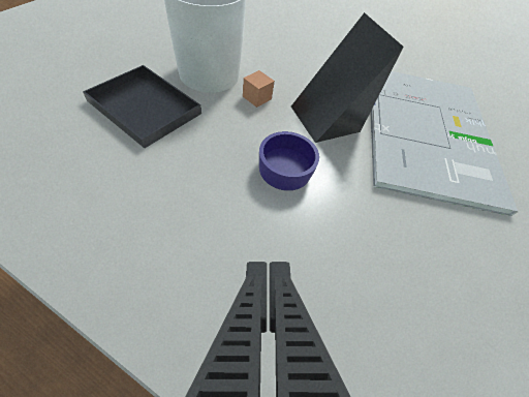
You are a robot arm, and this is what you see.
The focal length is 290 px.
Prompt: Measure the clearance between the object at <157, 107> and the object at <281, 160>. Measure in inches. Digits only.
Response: 3.6

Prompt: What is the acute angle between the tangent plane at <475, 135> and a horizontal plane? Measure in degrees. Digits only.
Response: 0

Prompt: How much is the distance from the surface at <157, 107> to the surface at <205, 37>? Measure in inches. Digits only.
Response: 3.7

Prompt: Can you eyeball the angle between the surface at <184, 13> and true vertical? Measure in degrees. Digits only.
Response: 1

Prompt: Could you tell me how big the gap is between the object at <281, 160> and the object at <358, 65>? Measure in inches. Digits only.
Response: 1.1

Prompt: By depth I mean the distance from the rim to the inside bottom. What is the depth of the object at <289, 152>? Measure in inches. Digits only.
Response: 0.8

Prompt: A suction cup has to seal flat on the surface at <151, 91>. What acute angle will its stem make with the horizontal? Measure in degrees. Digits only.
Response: 90

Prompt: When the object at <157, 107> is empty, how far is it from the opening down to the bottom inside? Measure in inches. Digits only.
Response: 0.4

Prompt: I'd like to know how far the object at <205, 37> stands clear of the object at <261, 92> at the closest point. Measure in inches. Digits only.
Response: 0.8

